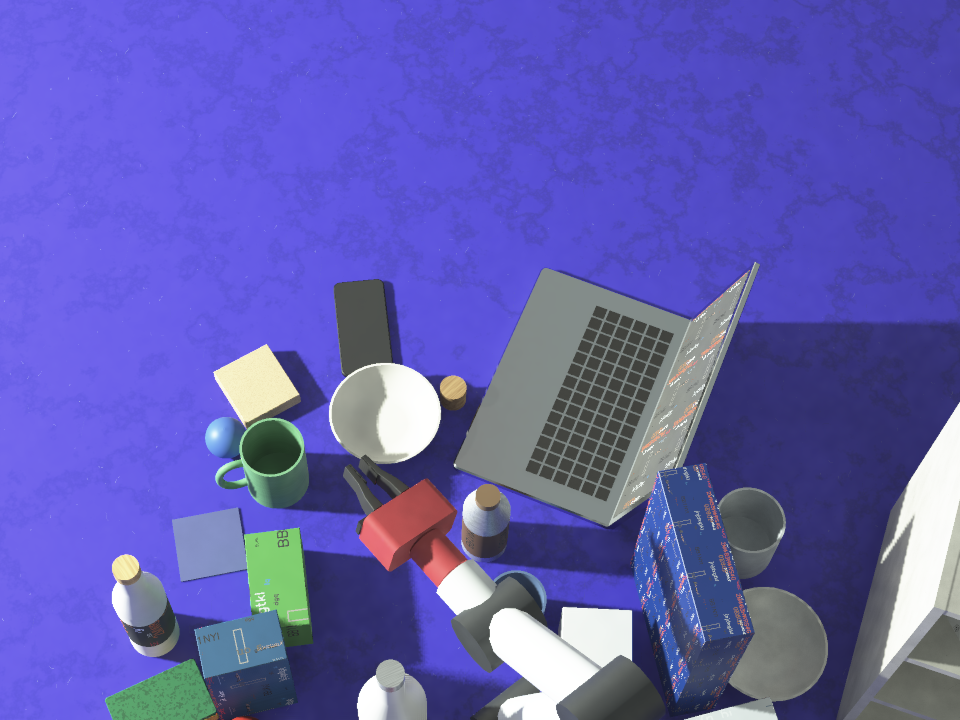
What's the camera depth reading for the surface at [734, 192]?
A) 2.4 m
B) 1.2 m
A
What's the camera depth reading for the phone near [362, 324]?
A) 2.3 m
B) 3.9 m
A
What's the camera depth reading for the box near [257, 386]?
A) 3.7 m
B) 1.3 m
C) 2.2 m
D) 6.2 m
C
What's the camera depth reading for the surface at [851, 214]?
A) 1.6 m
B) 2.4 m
B
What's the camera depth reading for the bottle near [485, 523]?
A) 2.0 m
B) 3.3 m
A
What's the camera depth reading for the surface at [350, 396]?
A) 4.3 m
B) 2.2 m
B
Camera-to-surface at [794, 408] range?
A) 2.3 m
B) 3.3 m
A
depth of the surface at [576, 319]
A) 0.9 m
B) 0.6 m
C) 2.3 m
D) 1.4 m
C
